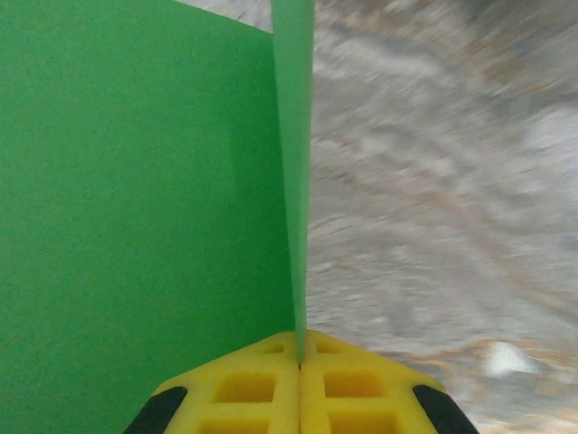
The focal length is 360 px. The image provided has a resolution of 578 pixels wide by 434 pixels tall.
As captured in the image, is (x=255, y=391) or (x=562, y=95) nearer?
(x=255, y=391)

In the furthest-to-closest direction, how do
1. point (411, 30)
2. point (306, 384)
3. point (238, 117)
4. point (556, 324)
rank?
point (411, 30) > point (556, 324) > point (238, 117) > point (306, 384)

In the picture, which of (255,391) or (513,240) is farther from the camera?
(513,240)

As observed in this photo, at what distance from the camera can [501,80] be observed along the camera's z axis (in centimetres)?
18.9

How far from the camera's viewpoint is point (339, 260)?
0.665 feet

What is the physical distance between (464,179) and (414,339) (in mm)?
91

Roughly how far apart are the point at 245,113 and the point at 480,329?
0.160 m

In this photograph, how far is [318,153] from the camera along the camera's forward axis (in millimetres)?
210

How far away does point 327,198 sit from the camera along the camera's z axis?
8.13 inches

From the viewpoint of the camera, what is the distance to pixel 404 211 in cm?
19.6

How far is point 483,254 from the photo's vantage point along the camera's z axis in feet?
0.609

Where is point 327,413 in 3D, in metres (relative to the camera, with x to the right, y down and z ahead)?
(0.005, 0.031, 0.056)

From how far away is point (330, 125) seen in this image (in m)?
0.209

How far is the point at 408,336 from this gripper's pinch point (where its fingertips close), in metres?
0.120

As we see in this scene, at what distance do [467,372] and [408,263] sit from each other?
0.063m

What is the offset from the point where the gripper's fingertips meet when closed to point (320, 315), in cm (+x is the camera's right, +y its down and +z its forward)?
(1.4, 2.1, 11.1)

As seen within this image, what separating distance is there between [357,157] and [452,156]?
2.01 inches

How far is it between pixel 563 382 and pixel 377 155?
14.8 cm

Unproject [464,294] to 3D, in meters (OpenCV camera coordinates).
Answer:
(0.091, 0.041, 0.187)

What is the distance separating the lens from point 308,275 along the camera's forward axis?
20.7cm

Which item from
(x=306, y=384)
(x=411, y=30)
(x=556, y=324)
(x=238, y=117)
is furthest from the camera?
(x=411, y=30)

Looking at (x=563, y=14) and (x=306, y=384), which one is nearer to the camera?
(x=306, y=384)

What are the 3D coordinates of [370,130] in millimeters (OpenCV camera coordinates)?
(44, -50, 203)

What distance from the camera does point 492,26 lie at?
0.191 m

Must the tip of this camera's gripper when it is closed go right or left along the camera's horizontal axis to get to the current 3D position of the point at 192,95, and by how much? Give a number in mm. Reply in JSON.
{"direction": "left", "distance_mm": 41}

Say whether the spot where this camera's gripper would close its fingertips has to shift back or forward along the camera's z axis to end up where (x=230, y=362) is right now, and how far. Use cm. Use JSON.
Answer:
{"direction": "back", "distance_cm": 2.0}

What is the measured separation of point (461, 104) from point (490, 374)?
0.144 m
